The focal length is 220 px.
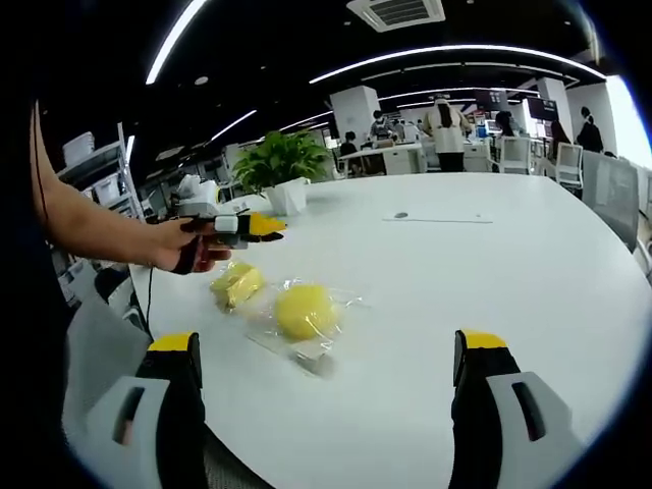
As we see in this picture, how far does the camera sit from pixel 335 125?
5591mm

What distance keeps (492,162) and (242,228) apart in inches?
111.18

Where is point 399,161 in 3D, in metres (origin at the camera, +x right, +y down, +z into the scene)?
(1.067, -1.171, 2.903)

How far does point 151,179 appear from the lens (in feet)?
14.416

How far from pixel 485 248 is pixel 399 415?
33.0 centimetres

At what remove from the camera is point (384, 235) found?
1.561 ft

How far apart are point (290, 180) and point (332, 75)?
13.966 ft

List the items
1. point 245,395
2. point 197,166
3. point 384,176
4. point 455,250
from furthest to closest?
point 197,166, point 384,176, point 455,250, point 245,395

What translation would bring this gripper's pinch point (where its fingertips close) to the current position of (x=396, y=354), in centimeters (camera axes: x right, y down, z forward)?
(6.6, 7.2, 8.1)

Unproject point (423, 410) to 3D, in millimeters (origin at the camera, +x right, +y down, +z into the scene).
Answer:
(89, 158, 138)

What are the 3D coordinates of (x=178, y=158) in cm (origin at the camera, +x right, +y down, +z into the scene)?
(-442.5, -244.1, 491.2)

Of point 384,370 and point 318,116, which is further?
point 318,116

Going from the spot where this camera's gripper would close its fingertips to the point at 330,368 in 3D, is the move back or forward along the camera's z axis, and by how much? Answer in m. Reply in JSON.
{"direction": "forward", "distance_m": 0.085}

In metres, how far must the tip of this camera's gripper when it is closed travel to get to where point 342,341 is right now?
0.138

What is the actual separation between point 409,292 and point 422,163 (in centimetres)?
325.9

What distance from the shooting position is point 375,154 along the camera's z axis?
3.313 m

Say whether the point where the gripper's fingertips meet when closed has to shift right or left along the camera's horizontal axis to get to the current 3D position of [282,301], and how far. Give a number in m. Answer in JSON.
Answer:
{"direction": "left", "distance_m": 0.074}

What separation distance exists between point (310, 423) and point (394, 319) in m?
0.166

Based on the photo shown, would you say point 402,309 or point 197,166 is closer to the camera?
point 402,309

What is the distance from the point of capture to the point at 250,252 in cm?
57.6

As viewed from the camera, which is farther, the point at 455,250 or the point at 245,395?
the point at 455,250

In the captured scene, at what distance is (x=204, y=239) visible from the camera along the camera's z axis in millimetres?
300

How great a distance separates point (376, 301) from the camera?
0.298 metres

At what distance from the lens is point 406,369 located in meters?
0.186

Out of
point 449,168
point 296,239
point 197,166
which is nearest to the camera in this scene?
point 296,239

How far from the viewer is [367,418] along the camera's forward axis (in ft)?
0.485

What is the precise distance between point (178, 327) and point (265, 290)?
0.203 meters
